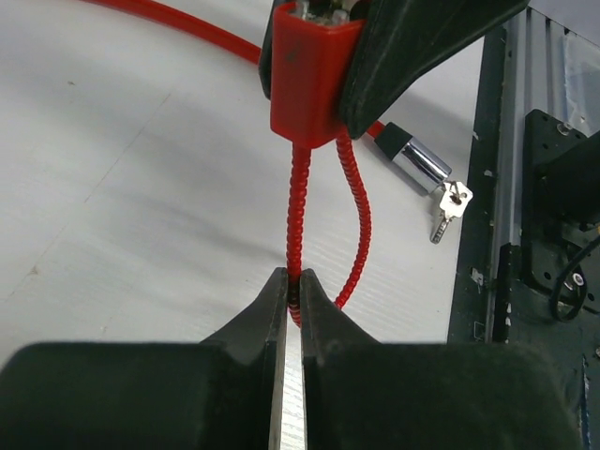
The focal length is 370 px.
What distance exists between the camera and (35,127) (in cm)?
21.8

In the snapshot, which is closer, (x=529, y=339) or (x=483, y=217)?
(x=529, y=339)

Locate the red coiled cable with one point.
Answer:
[298,202]

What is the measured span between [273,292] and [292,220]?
2.9cm

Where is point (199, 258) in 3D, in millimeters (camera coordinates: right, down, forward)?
(-61, 17, 213)

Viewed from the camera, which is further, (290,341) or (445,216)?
(445,216)

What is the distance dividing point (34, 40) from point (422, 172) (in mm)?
285

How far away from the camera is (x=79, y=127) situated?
226 millimetres

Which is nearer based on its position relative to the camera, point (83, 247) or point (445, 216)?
point (83, 247)

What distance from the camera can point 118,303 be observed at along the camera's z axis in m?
0.19

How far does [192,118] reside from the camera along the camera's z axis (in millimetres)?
253

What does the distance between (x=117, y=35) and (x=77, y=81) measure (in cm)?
5.3

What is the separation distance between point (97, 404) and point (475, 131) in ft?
1.32

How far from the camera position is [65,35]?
0.826 feet

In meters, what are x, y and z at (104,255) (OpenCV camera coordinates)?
(-0.109, 0.014, 0.199)

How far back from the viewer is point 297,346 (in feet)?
0.68

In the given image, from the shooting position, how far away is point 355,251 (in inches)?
9.68

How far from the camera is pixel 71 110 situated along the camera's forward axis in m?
0.23
